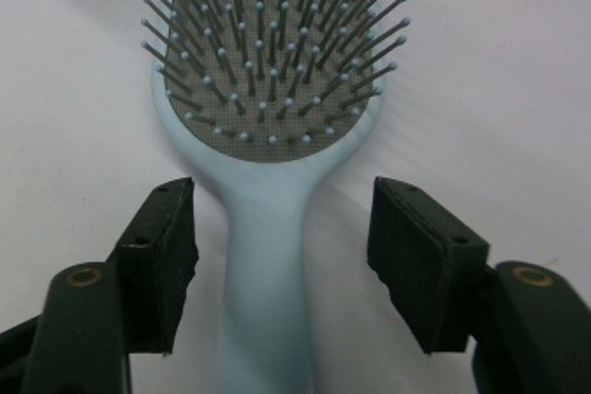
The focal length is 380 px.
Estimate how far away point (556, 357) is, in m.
0.05
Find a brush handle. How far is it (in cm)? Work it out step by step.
Position in the image: (266, 336)
Endpoints: (226, 291), (305, 291)
Apparent size = 305 - 226 = 79 px
True size: about 1.9 cm
Depth = focal length * true size / apparent size = 380 * 1.9 / 79 = 9.1 cm
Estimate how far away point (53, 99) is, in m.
0.14
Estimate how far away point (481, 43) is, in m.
0.13
